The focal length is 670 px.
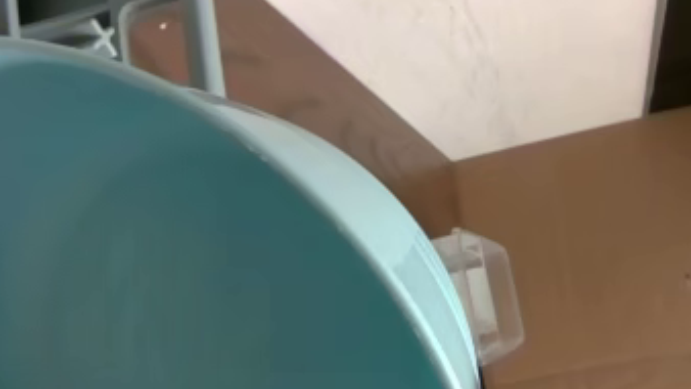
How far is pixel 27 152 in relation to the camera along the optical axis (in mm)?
132

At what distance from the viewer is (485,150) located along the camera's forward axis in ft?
3.988

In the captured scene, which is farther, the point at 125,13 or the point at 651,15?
the point at 651,15

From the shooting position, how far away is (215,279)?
0.482 ft

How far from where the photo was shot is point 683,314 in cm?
107.3

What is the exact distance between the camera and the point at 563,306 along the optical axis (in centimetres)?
114.5

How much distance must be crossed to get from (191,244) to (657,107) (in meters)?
1.143

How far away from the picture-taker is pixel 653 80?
38.77 inches

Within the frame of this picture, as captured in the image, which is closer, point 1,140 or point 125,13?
point 1,140

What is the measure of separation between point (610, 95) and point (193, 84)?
0.885 metres

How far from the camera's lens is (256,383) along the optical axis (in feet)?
0.493

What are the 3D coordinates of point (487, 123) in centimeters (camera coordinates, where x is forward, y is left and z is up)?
(105.8, -23.2, 11.4)

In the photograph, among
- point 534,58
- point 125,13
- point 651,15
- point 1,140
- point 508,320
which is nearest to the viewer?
point 1,140

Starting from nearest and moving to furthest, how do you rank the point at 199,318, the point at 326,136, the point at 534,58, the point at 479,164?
the point at 199,318
the point at 326,136
the point at 534,58
the point at 479,164

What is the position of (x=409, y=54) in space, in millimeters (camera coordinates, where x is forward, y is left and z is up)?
(759, -75, 160)

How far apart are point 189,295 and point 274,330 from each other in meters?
0.020

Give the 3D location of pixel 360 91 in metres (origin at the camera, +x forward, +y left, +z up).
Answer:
(0.807, -0.021, 0.123)

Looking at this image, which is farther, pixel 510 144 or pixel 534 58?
pixel 510 144

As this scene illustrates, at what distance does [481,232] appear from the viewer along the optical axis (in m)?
1.218

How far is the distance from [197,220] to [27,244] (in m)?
0.034

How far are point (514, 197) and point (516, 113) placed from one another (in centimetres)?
22.5

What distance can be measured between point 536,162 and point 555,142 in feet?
0.169

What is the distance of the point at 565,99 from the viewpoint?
1001 mm
